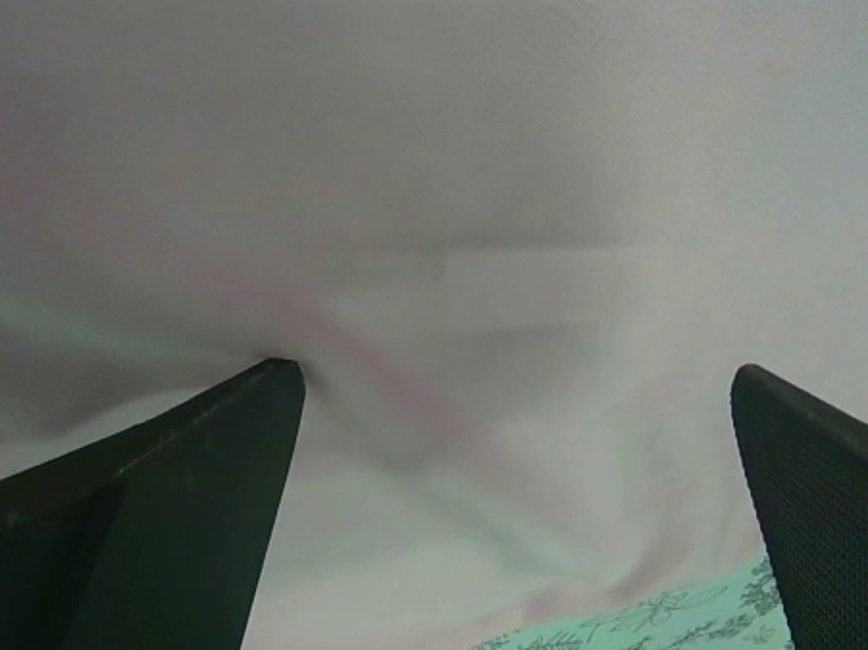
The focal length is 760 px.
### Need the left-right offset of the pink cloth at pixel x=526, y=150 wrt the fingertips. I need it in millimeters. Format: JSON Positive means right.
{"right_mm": 3}

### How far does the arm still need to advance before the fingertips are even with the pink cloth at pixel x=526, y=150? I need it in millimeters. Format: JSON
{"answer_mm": 36}

